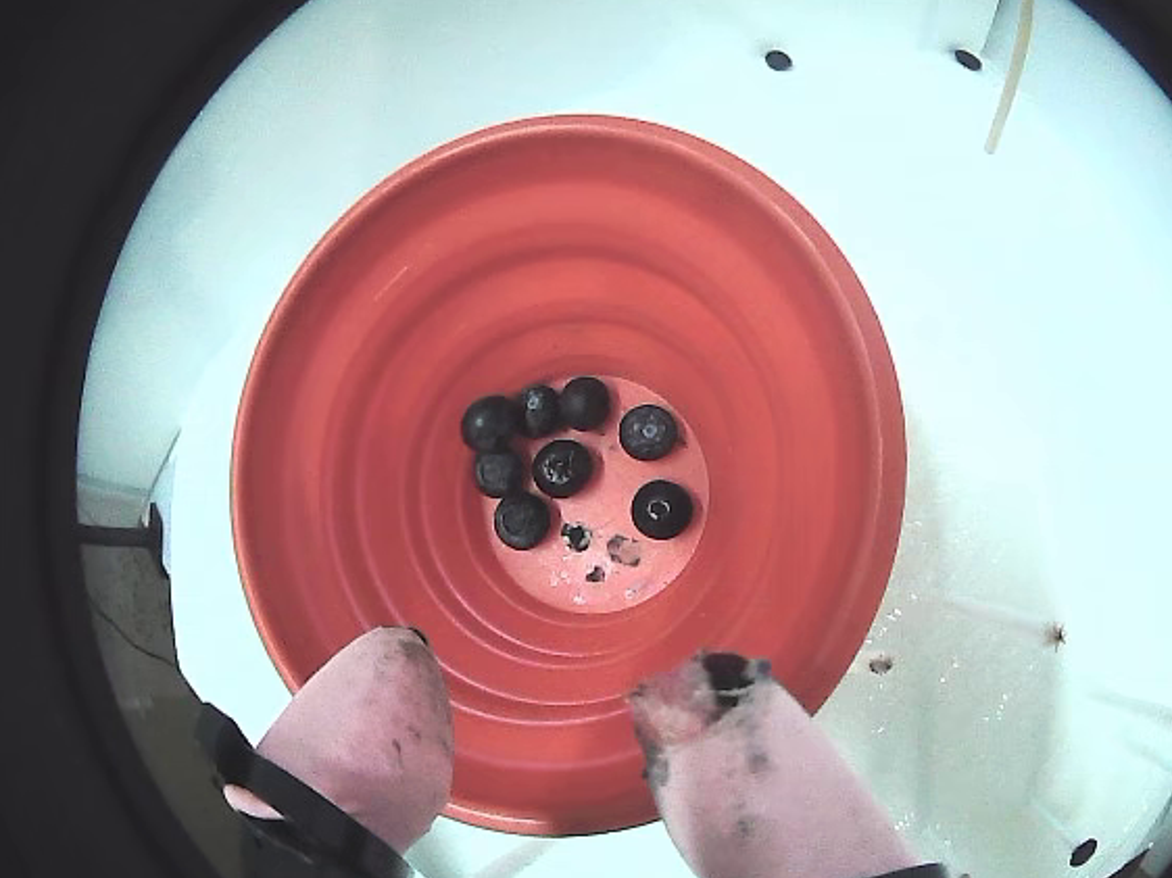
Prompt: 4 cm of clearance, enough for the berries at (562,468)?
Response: yes

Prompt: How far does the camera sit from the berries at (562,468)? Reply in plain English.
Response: 21.2 cm.

